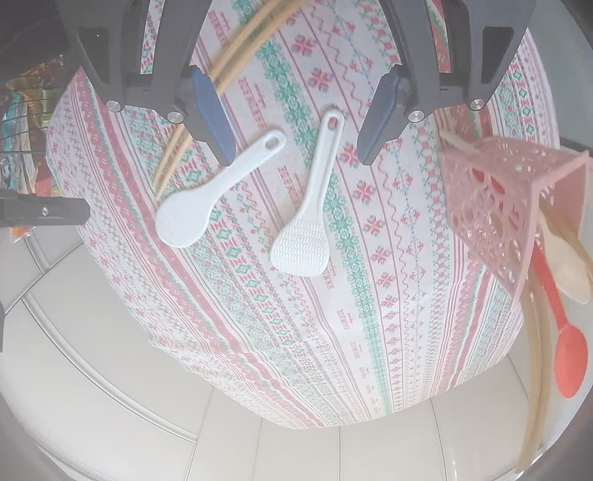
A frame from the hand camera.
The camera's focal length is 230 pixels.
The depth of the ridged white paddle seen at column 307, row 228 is 17.1 centimetres.
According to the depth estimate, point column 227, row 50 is 12.4 centimetres from the camera.
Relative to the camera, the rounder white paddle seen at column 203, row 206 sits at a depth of 17.5 centimetres.
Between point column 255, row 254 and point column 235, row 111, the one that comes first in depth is point column 235, row 111.
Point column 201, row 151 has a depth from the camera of 16.0 centimetres.
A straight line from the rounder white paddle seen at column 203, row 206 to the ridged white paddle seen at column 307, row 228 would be 8.5 centimetres long.
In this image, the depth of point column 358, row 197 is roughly 16.5 centimetres.
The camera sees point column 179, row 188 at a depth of 17.3 centimetres.
